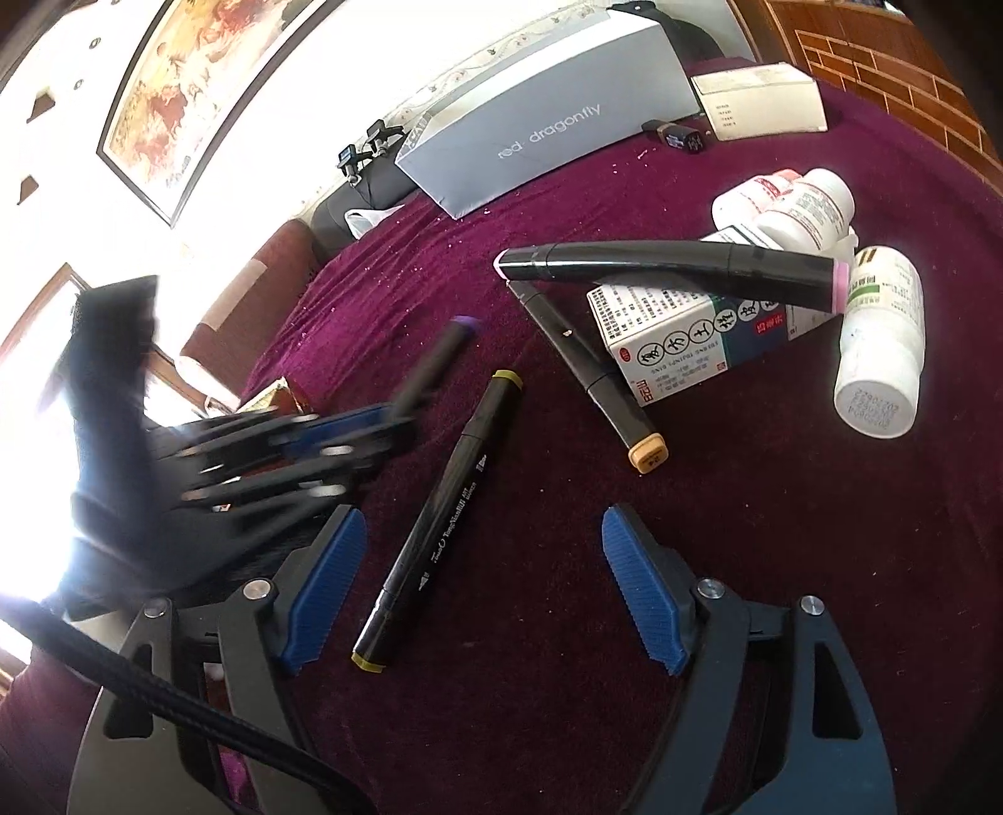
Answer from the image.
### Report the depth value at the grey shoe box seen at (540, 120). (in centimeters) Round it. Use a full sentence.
Looking through the camera, the grey shoe box seen at (540, 120) is about 26 cm away.

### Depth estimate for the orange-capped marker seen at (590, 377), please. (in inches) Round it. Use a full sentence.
The camera is separated from the orange-capped marker seen at (590, 377) by 6 in.

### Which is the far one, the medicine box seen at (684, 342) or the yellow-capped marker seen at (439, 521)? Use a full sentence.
In this photo, of the medicine box seen at (684, 342) and the yellow-capped marker seen at (439, 521), the more distant one is the yellow-capped marker.

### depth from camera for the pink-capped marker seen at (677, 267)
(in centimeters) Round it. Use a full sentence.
Seen from the camera, the pink-capped marker seen at (677, 267) lies at a depth of 10 cm.

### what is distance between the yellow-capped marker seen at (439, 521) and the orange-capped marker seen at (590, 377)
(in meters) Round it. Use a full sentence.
Going straight from the yellow-capped marker seen at (439, 521) to the orange-capped marker seen at (590, 377) covers 0.08 m.

